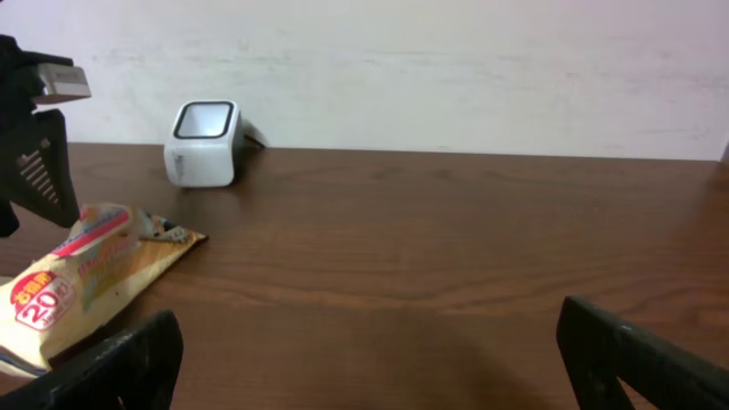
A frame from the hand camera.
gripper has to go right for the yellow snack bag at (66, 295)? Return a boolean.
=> False
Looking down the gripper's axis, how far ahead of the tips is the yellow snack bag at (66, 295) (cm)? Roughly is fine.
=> 12 cm
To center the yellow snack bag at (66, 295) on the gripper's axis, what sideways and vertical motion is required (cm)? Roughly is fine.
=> Left 20 cm, down 9 cm
